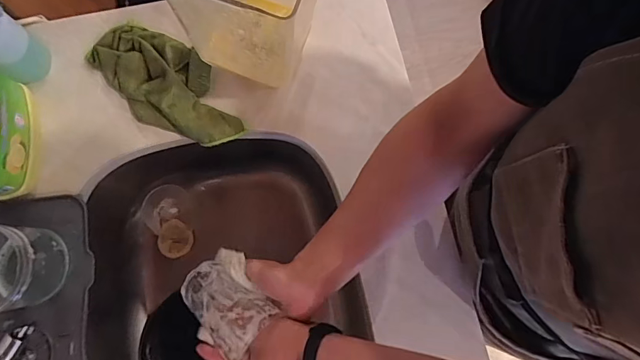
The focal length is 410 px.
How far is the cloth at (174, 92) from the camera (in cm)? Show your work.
Endpoints: (115, 26), (219, 143)
Physical span ≈ 21.1 cm
Span in pixels = √((219 − 115)² + (143 − 26)²) = 157 px
Distance = focal length × physical span ÷ span in pixels = 410 × 21.1 ÷ 157 = 55.1 cm
